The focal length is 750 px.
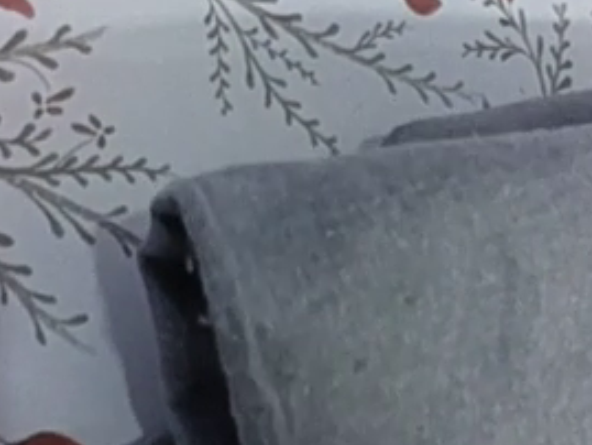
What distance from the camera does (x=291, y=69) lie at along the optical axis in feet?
0.425

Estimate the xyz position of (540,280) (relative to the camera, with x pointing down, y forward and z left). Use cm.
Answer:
(0.8, 10.2, -3.5)

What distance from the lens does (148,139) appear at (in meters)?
0.115

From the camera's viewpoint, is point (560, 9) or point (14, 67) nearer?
point (14, 67)

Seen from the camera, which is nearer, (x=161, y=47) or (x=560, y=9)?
(x=161, y=47)

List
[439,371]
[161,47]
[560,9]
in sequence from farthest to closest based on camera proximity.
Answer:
1. [560,9]
2. [161,47]
3. [439,371]

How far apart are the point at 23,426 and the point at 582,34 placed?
15.3 centimetres

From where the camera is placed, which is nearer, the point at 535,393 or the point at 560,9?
the point at 535,393

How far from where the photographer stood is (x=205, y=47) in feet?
0.398

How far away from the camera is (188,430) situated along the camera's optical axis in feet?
0.319

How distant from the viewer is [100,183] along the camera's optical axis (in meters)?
0.110

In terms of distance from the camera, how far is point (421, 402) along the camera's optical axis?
9.2 cm

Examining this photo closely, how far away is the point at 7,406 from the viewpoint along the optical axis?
100 mm

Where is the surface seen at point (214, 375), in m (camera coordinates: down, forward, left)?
(0.020, 0.097, 0.011)

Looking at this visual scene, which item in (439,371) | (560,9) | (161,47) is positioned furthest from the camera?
(560,9)

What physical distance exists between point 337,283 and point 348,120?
0.056 m

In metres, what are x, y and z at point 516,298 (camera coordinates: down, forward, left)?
(0.010, 0.100, -0.030)

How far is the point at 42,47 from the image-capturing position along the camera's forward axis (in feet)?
0.352

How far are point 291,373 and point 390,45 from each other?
0.265 ft

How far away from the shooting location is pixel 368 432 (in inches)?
3.48

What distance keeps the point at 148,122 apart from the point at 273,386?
5.2cm

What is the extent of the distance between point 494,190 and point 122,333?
58 millimetres

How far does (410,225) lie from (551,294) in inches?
1.08
